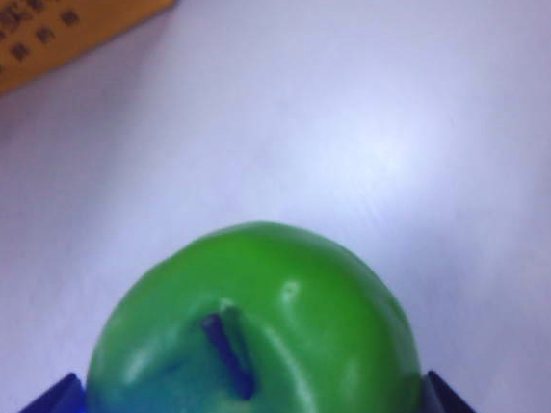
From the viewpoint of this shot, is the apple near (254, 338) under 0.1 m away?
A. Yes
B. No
A
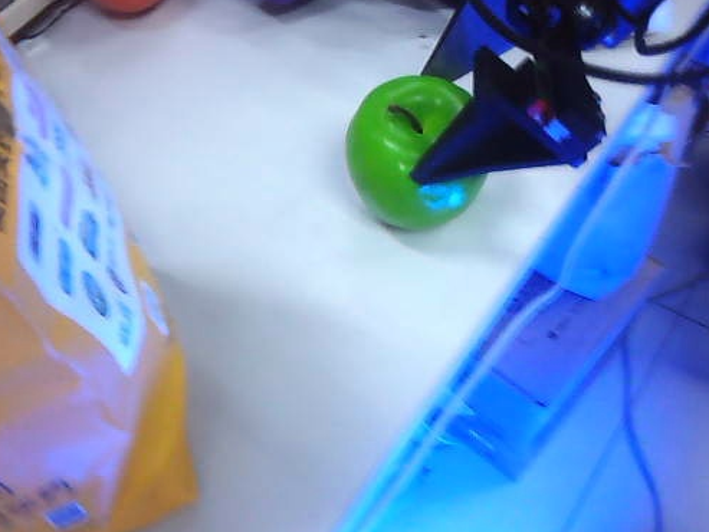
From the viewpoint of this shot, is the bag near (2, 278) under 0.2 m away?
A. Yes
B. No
A
